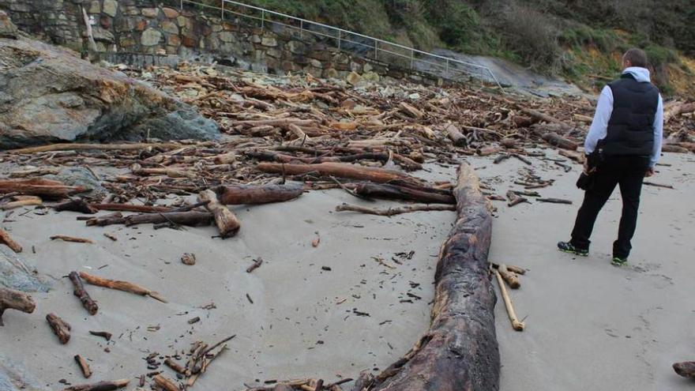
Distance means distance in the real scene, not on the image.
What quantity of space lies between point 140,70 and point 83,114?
25.4 feet

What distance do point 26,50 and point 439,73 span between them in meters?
17.1

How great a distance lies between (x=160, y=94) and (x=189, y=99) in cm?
307

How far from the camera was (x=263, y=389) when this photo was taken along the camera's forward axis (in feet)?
10.4

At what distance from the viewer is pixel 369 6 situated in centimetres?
2492

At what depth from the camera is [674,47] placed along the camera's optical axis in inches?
1492

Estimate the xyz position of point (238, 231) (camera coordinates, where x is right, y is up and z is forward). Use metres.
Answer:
(-0.89, -0.29, 5.09)

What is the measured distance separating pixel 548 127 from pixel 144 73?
9.19 metres

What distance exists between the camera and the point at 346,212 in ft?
19.4

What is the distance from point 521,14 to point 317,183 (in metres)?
27.1

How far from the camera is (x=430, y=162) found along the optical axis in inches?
344

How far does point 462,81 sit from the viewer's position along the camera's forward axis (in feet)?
75.2

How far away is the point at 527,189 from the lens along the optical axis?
769 cm

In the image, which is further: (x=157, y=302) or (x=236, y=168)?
(x=236, y=168)

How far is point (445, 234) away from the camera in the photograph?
5.66m

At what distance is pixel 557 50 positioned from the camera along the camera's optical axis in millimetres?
29875

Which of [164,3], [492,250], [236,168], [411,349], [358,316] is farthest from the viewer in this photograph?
[164,3]

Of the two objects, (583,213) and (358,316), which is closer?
(358,316)

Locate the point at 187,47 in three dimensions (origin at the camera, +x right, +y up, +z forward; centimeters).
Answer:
(-463, 427, 1803)

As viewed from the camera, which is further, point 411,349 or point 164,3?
point 164,3

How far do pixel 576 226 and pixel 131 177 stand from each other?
14.1 ft

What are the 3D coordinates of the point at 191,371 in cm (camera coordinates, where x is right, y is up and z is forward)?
(-81, -92, 325)

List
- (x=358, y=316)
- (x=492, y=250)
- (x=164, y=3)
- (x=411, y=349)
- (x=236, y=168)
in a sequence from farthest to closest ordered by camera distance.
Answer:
(x=164, y=3)
(x=236, y=168)
(x=492, y=250)
(x=358, y=316)
(x=411, y=349)
